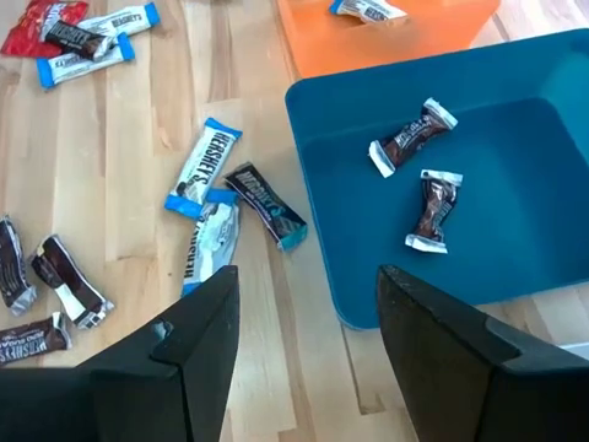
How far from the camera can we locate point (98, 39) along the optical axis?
0.38m

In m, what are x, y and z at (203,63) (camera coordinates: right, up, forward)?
(-0.092, 0.158, 0.395)

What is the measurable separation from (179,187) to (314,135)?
12.4cm

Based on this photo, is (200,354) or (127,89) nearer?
(200,354)

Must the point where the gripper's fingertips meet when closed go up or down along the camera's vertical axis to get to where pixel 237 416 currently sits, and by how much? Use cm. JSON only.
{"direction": "down", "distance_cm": 11.6}

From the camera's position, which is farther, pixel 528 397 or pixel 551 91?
pixel 551 91

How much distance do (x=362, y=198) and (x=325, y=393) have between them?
15.3cm

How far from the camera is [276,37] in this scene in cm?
40.6

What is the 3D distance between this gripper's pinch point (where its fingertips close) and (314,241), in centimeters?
21.1

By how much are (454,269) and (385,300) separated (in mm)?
229

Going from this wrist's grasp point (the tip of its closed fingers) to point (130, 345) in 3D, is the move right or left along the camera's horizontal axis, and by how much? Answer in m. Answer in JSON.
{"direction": "left", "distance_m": 0.032}

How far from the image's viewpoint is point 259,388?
0.28m

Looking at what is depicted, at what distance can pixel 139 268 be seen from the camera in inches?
12.37

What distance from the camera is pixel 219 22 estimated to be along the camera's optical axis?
417mm

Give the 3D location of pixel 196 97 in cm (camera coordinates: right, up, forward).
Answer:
(-9.4, 11.8, 37.9)

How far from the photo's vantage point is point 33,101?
0.38 meters

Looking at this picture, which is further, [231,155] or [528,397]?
[231,155]

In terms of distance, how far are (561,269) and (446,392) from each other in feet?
0.94

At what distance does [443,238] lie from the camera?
303mm

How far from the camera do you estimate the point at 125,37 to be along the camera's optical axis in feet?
1.31

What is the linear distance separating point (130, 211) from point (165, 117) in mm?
99

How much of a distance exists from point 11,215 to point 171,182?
5.54 inches

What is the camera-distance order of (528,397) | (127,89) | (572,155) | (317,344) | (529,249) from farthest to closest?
1. (127,89)
2. (572,155)
3. (529,249)
4. (317,344)
5. (528,397)

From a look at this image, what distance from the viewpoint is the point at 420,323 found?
0.08m

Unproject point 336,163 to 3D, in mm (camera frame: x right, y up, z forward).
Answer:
(36, 49, 346)

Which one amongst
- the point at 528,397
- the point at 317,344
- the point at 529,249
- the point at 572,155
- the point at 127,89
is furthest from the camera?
the point at 127,89

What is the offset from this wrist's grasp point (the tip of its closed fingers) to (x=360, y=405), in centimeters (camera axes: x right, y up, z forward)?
(3.8, -10.8, 16.4)
